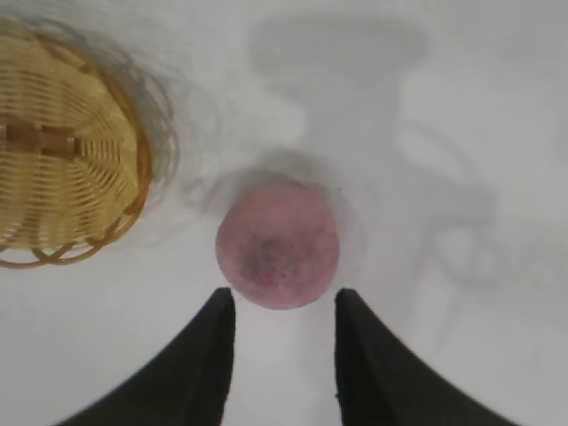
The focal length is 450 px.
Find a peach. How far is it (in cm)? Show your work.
Position in the image: (277, 243)
Edges: (265, 184), (290, 309)
Apparent span = √((290 - 265)² + (309 - 184)²) = 127 px
Real span ≈ 6.3 cm
Distance from the camera = focal length · real span / apparent span = 450 · 6.3 / 127 = 22.3 cm
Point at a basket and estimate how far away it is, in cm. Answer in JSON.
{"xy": [62, 150], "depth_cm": 23.8}
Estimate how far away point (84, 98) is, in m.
0.221
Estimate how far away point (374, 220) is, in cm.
23.8
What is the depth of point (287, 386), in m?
0.274
